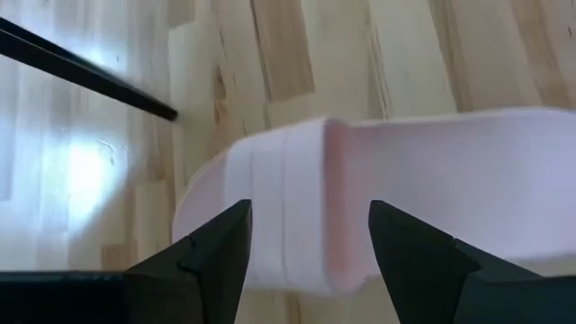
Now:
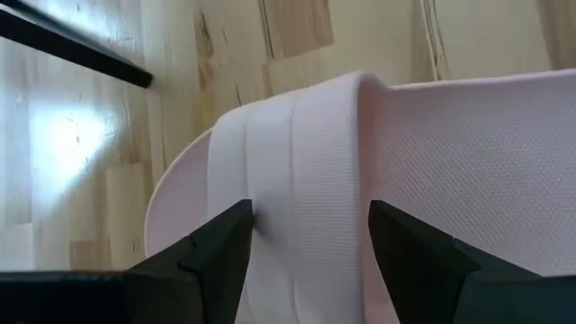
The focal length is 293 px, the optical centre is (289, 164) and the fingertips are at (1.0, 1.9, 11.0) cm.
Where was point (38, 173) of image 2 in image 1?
[75, 189]
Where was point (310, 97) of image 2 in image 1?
[297, 132]
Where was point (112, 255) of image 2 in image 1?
[138, 255]
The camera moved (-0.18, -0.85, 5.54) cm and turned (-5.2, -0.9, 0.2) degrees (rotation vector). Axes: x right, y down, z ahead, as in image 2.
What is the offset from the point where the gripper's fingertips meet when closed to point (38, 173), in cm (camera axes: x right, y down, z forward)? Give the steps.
Same point in image 1: (75, 189)
Lens distortion: small
Without the rotation = (75, 189) rotated by (5.2, 0.9, -0.2) degrees = (83, 163)
Disparity in x = 83 − 38 = 45 px
Pixels from centre = 83 − 289 = -206 px
Depth = (focal length × move right − pixels from centre × move ahead) / disparity = (293 × (-0.18) − (-206) × 5.54) / 45 = (-52.74 − (-1141.24)) / 45 = 1088.5 / 45 = 24.2 cm
Right of the camera ≈ -21.1 cm
Down from the camera ≈ 0.7 cm
Offset = (right, down, depth) − fingertips = (-21.1, 0.7, 24.2) − (1.0, 1.9, 11.0) = (-22.1, -1.2, 13.2) cm
If I closed now, would that point be between the fingertips? no
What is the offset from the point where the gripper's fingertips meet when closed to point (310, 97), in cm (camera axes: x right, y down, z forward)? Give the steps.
Same point in image 1: (297, 132)
Lens distortion: small
Without the rotation = (297, 132) rotated by (5.2, 0.9, -0.2) degrees = (302, 105)
Disparity in x = 302 − 310 = -8 px, too small to triangulate
Estimated depth ≈ 10.6 cm
Right of the camera = (x − centre x) × depth / focal length = (310 − 289) × 10.6 / 293 = 0.8 cm
Down from the camera = (y − centre y) × depth / focal length = (97 − 164) × 10.6 / 293 = -2.4 cm
Offset = (right, down, depth) − fingertips = (0.8, -2.4, 10.6) − (1.0, 1.9, 11.0) = (-0.2, -4.3, -0.4) cm
If I closed now, would that point be between the fingertips? no
